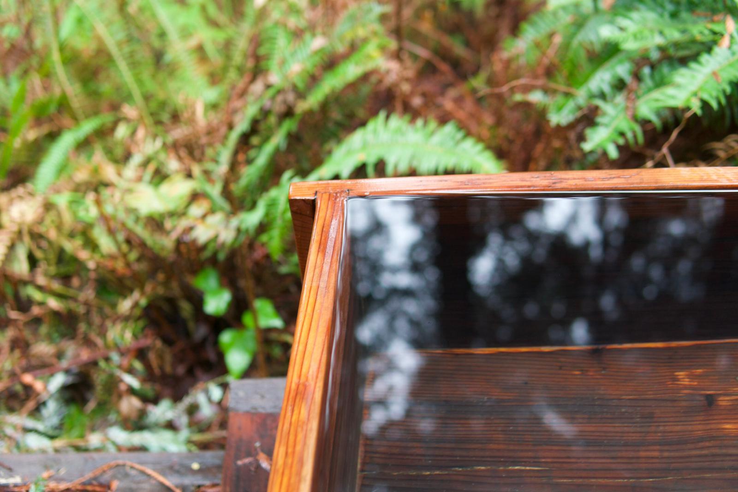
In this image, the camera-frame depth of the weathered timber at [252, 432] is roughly 36.2 inches.
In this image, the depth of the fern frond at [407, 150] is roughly 46.8 inches.
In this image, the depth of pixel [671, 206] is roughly 29.8 inches.
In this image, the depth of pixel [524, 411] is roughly 28.4 inches.
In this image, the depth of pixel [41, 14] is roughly 64.2 inches.
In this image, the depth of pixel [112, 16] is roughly 65.8 inches.
